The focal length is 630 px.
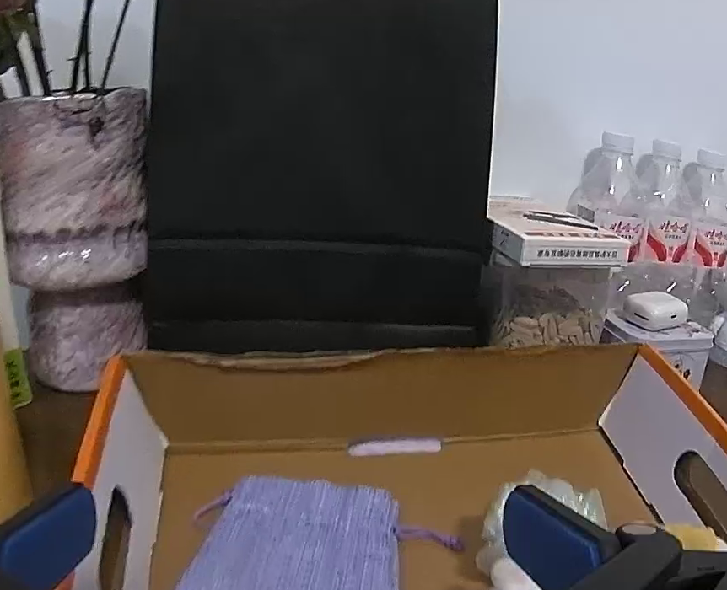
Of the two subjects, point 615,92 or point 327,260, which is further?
point 615,92

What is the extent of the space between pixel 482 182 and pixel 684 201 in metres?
0.277

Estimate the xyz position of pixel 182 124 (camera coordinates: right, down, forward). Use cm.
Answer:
(-12.8, -12.5, 42.7)

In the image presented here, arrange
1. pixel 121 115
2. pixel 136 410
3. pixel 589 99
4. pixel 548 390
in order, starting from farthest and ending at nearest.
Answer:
pixel 589 99 → pixel 121 115 → pixel 548 390 → pixel 136 410

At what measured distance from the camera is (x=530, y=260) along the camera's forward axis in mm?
435

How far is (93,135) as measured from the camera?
1.312 feet

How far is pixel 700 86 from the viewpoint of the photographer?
57.7 centimetres

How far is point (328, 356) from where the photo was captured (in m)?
0.351

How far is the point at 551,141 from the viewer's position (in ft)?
1.899

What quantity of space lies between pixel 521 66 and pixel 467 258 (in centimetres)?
21.4

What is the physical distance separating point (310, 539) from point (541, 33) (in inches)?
19.22

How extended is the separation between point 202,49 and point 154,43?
0.036m

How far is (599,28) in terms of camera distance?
546 millimetres

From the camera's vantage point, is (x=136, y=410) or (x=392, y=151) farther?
(x=392, y=151)

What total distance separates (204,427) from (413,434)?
0.128 metres

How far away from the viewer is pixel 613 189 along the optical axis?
22.44 inches

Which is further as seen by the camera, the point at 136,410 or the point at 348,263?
the point at 348,263

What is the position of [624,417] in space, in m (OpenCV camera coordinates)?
(0.174, 0.078, 0.384)

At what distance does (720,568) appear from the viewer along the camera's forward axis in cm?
8.1

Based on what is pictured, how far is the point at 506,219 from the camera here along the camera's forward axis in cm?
48.0

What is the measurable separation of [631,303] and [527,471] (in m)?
0.239

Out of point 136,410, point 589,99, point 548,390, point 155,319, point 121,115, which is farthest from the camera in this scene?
point 589,99

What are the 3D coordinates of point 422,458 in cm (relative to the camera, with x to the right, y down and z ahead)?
(3.7, 10.0, 37.3)
